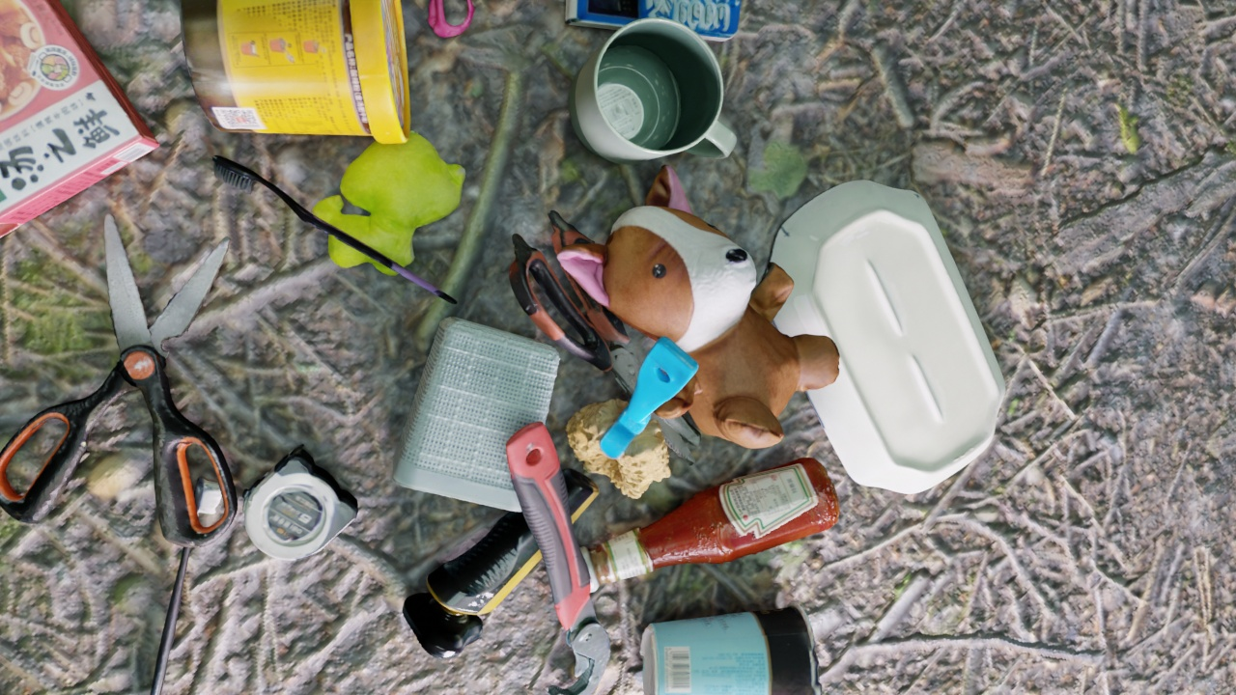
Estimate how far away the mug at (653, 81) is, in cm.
59.8
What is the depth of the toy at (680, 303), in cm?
62.2
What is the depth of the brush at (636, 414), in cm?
56.2
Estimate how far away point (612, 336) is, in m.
0.64
